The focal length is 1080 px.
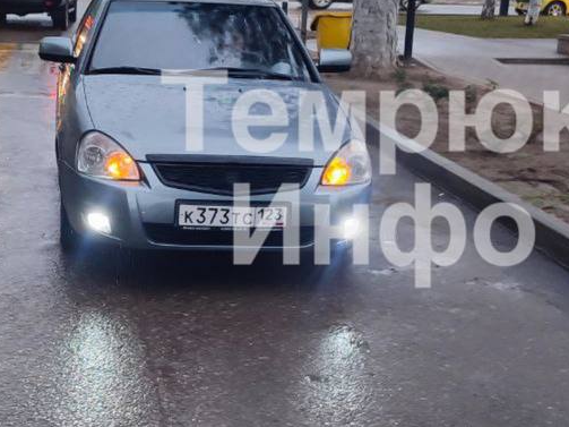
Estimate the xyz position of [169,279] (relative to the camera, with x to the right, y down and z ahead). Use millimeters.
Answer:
(-625, 356, 5835)

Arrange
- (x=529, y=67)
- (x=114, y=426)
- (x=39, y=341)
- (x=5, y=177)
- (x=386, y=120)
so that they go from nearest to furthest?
(x=114, y=426) < (x=39, y=341) < (x=5, y=177) < (x=386, y=120) < (x=529, y=67)

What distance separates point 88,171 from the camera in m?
5.51

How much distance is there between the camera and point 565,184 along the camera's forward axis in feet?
27.2

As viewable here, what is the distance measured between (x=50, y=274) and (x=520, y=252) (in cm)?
290

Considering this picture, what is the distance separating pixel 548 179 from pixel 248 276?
3306mm

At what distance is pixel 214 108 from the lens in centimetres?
603

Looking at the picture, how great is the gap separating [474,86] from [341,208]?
8.44 m

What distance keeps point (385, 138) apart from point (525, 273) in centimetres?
392

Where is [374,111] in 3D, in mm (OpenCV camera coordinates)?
(952, -1086, 11663)

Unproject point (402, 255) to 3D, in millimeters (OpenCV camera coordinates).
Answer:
(695, 248, 6611)

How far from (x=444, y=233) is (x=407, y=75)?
820 centimetres

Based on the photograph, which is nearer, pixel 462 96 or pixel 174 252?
pixel 174 252

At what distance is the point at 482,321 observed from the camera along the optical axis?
216 inches

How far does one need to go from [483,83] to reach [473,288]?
8982 millimetres

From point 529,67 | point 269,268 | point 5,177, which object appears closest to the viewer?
point 269,268

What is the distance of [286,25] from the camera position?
24.1ft

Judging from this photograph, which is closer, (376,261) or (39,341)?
(39,341)

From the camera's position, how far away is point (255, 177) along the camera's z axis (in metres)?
5.55

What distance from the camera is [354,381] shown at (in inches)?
181

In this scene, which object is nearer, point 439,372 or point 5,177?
point 439,372

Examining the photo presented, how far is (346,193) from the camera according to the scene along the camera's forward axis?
5.73 m

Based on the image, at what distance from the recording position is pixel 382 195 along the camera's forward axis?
323 inches
